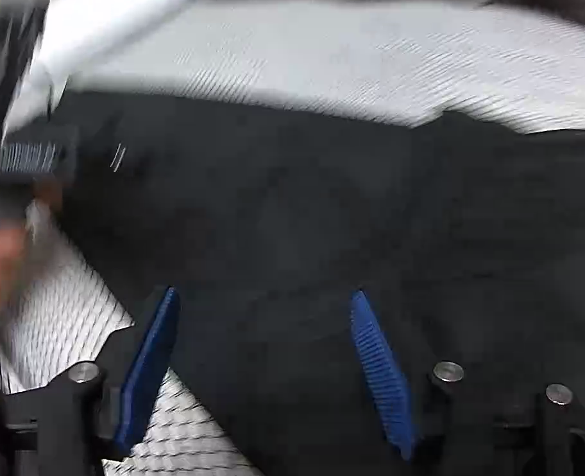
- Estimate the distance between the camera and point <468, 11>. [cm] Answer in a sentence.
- The depth is 45.9cm.
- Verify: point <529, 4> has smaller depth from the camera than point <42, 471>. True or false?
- False.
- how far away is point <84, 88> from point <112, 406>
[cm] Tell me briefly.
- 60.3cm
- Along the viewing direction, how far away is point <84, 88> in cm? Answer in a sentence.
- I'd estimate 52.2cm.
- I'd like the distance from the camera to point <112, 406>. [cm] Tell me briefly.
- Around 6.5cm.
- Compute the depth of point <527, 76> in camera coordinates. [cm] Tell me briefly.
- Estimated at 33.1cm.
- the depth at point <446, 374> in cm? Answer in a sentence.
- Point <446, 374> sits about 7.7cm away.
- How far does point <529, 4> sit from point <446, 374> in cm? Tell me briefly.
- About 64.4cm.
